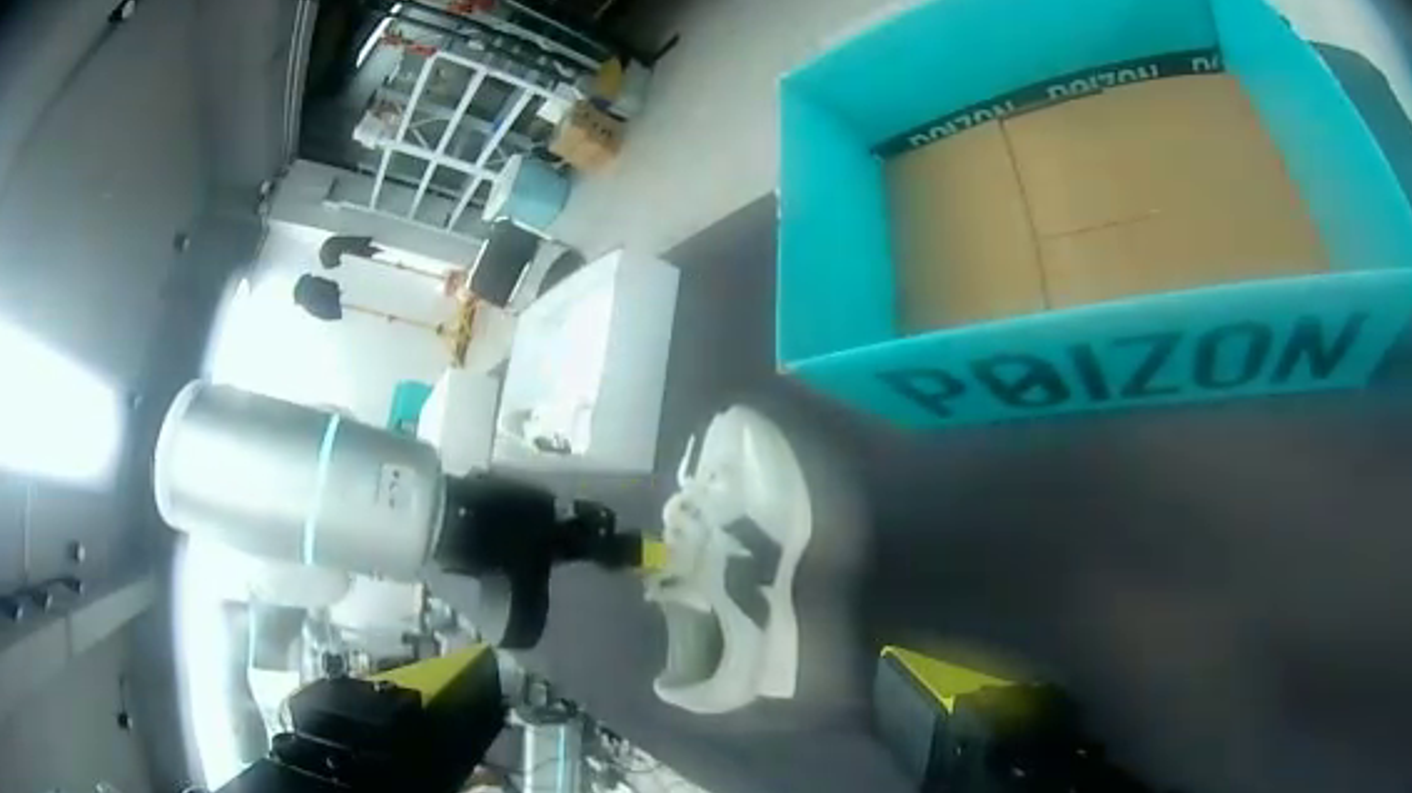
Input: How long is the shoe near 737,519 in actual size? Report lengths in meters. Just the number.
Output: 0.278
